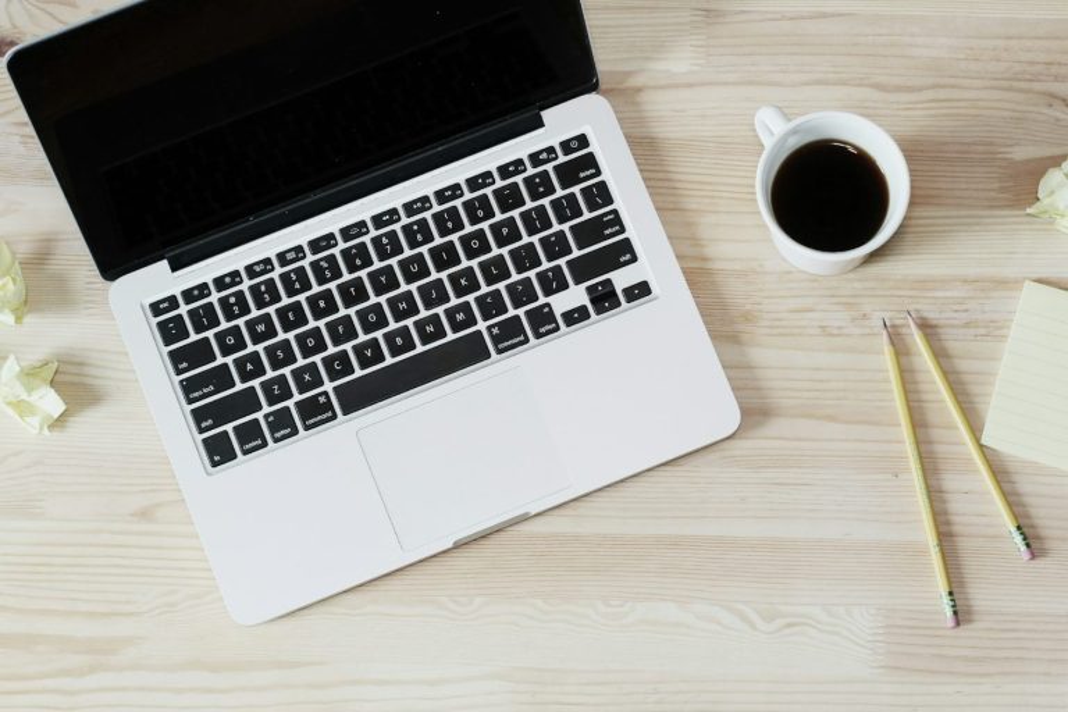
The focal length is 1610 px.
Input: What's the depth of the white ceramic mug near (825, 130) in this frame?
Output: ~91.3 centimetres
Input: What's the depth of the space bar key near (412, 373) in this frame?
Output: ~92.8 centimetres
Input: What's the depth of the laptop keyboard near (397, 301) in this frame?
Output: ~93.1 centimetres
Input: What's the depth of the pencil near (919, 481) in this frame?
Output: ~93.2 centimetres
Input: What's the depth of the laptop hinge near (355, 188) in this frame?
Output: ~94.6 centimetres
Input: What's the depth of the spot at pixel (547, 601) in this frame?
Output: ~94.5 centimetres
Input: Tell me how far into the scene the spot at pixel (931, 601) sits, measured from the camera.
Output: ~93.3 centimetres
